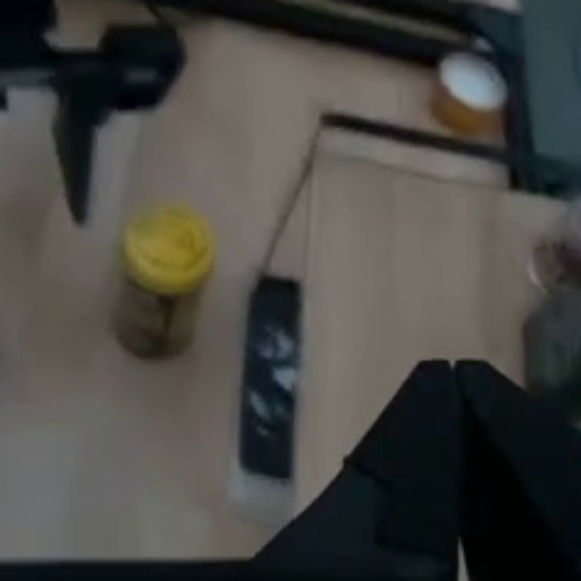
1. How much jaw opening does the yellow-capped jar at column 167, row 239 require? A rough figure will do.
Approx. 4 centimeters
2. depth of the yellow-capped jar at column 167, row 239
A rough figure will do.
Approx. 42 centimeters
